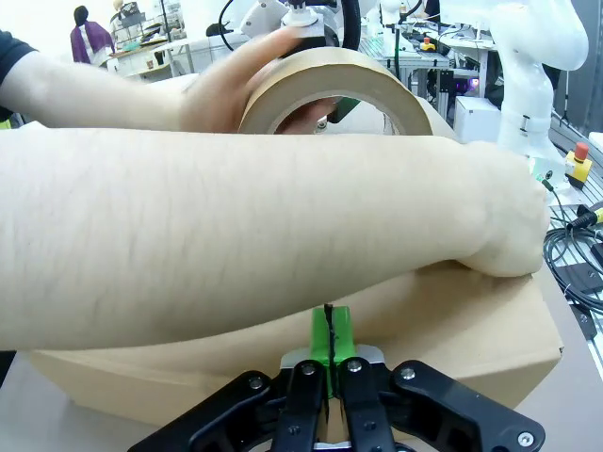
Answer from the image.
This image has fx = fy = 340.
The depth at pixel column 205, row 58 is 295.2cm.
Between the forearm at column 236, row 227 and pixel column 509, row 42, the greater distance from the camera belongs to pixel column 509, row 42.
The camera is separated from the box at column 471, row 330 by 15.5cm.
